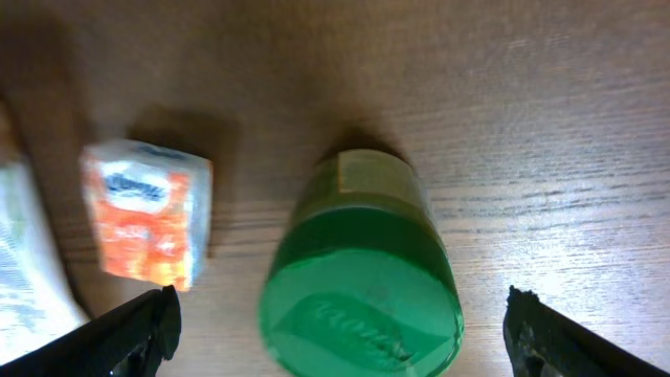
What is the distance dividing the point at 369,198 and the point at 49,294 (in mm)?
205

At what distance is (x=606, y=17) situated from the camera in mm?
134

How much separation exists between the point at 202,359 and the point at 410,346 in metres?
0.207

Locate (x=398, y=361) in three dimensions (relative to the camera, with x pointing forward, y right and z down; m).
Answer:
(0.108, 0.021, 0.056)

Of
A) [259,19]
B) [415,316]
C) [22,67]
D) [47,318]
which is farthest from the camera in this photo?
[47,318]

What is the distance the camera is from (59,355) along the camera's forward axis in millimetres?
60

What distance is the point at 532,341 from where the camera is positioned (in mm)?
81

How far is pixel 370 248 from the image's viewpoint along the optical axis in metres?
0.095

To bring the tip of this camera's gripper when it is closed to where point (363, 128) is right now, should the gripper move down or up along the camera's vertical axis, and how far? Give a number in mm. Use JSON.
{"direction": "up", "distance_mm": 63}

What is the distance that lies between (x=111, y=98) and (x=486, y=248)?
212 millimetres

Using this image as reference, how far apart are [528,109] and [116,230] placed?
0.207m

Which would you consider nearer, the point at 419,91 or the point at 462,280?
the point at 419,91

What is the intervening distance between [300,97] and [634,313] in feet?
0.733

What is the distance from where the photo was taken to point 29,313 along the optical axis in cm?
20.2

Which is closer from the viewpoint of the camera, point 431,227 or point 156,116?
point 431,227

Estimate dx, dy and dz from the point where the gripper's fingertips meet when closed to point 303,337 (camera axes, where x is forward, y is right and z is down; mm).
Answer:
(15, -9, 14)

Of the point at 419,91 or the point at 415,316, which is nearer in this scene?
the point at 415,316

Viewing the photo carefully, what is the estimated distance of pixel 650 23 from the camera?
13.3cm

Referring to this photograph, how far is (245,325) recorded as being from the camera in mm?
231

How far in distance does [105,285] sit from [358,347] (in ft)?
0.668

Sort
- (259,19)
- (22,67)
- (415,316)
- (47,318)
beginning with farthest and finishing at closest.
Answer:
(47,318)
(22,67)
(259,19)
(415,316)

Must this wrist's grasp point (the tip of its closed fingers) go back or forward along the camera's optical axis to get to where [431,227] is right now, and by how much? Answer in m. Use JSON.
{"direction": "forward", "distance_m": 0.025}

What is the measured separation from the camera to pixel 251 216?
0.630ft

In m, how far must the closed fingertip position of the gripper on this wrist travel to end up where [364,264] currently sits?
0.016

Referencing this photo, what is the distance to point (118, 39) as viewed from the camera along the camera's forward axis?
15.8cm

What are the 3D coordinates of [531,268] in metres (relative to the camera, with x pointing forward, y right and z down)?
(0.188, 0.111, 0.045)

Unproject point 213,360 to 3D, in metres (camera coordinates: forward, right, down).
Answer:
(0.252, -0.089, 0.129)
